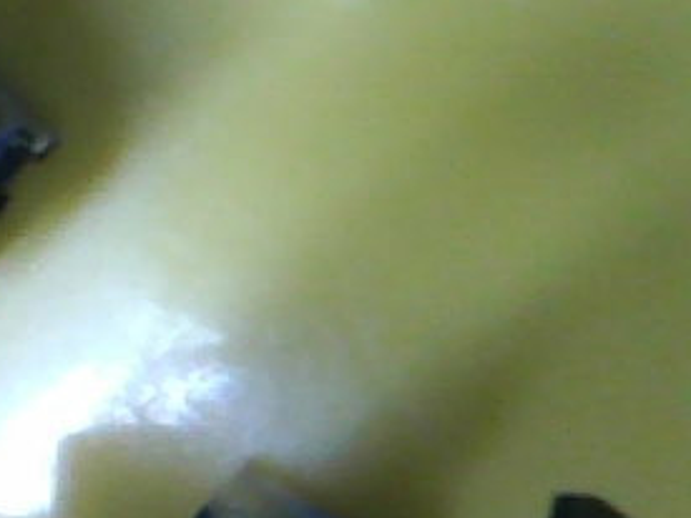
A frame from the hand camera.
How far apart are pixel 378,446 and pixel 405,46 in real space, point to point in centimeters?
4.8 centimeters

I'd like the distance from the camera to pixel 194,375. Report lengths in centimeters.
15.0 centimeters

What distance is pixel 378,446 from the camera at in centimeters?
14.9 centimeters

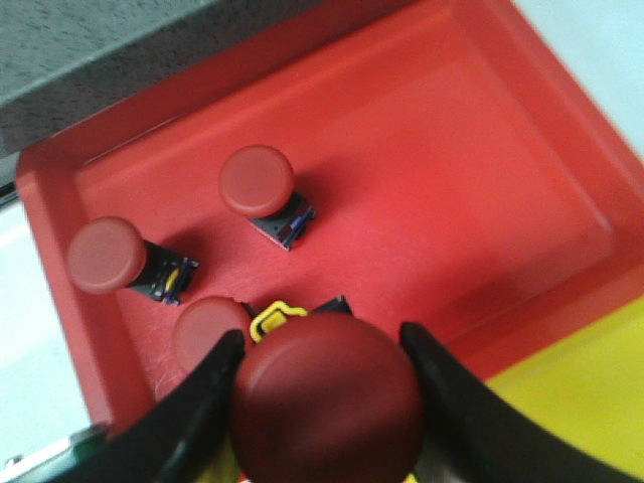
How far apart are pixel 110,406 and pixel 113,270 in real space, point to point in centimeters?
7.7 centimeters

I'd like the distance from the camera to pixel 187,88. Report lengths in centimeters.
31.3 centimeters

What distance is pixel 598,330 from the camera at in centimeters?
26.7 centimeters

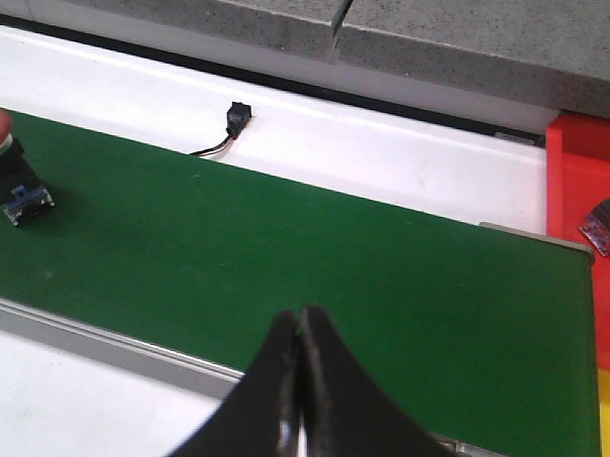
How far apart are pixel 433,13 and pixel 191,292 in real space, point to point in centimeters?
34.0 centimeters

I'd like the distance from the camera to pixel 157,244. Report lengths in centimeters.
33.5 centimeters

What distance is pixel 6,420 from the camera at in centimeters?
33.5 centimeters

